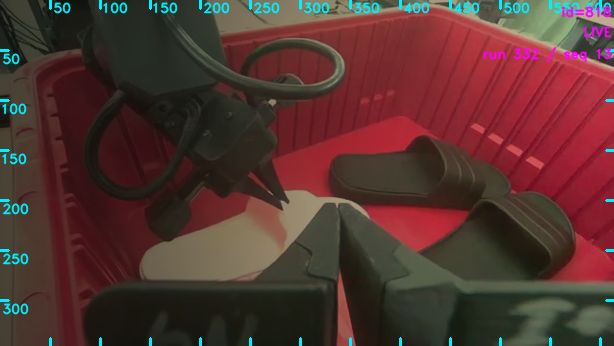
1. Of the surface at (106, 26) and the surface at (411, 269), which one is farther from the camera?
The surface at (106, 26)
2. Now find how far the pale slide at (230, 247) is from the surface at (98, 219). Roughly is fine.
13 centimeters
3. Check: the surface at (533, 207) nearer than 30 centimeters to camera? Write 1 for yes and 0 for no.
0
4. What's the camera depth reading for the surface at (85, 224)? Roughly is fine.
19 centimeters
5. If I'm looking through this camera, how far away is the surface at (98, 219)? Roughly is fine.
25 centimeters
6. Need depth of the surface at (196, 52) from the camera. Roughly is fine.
17 centimeters
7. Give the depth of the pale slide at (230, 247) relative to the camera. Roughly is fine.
34 centimeters
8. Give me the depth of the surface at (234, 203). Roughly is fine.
43 centimeters
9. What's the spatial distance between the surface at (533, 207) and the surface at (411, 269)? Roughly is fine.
43 centimeters
